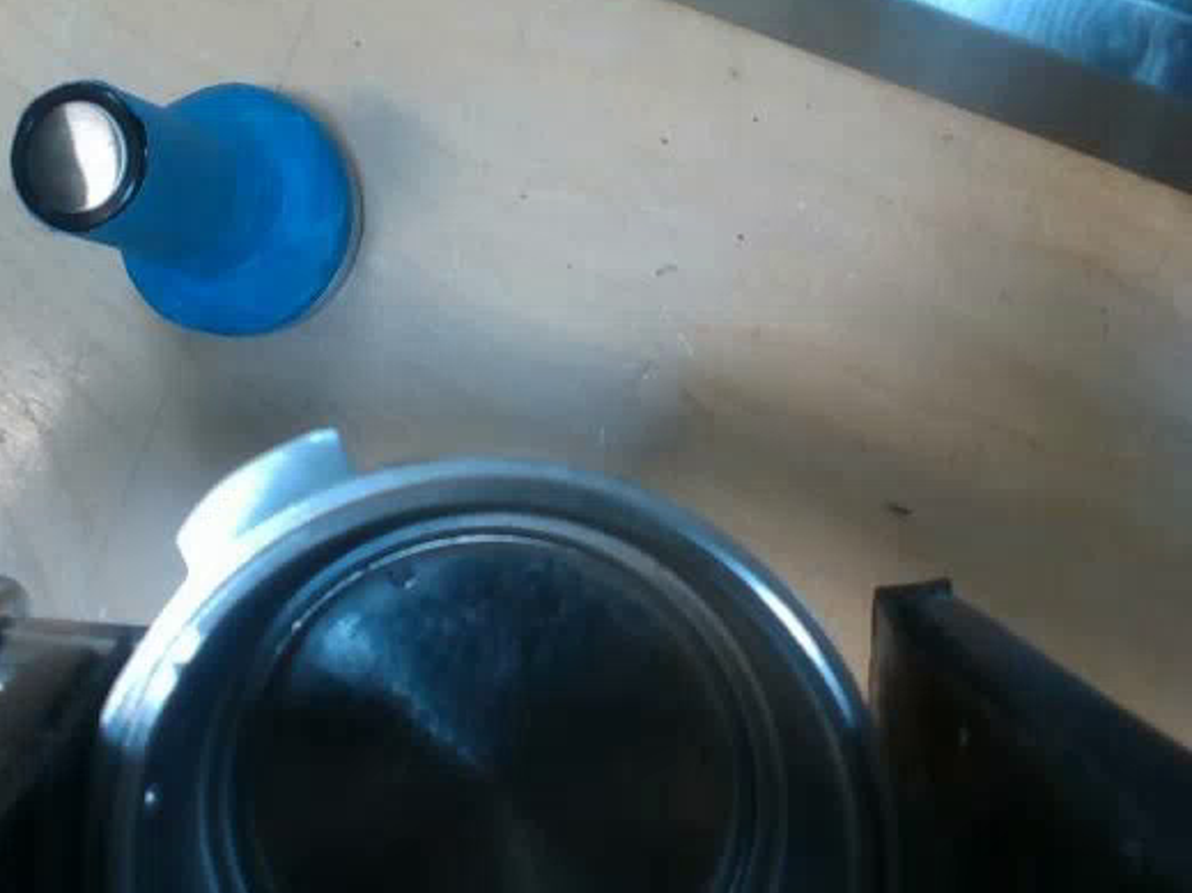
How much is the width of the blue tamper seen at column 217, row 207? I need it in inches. 1.9
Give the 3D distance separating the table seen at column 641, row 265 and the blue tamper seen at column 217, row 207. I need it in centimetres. 8.2
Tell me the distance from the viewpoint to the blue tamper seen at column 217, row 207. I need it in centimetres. 25.2
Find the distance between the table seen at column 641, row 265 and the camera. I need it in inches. 10.8
